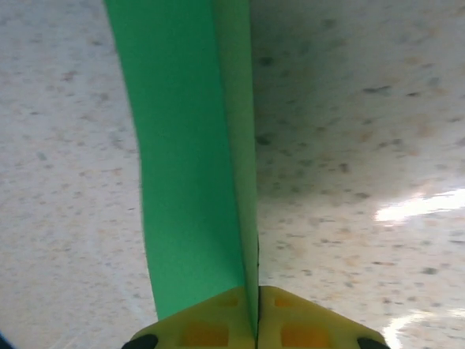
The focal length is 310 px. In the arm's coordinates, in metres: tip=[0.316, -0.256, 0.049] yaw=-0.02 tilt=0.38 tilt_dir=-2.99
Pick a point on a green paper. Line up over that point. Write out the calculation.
Green paper: at (166, 39)
Spot straight below the gripper: (292, 229)
Offset right in the picture ~ -0.047 m
Offset up in the picture ~ 0.068 m
Picture right, in the arm's axes = (cos(yaw), sin(yaw)) = (cos(-0.02), sin(-0.02)) = (1.000, -0.020)
Picture up, in the arm's axes = (-sin(yaw), cos(yaw)) = (0.020, 1.000)
Move = offset right * picture right + offset up * picture up = -0.047 * (1.000, -0.020) + 0.068 * (0.020, 1.000) = (-0.046, 0.069) m
Target = tip + move = (0.316, -0.256) + (-0.046, 0.069) = (0.270, -0.187) m
Length of the move = sqrt((-0.046)**2 + 0.069**2) = 0.083 m
Lined up to begin with (within 0.02 m)? 0.083 >= 0.02, so no
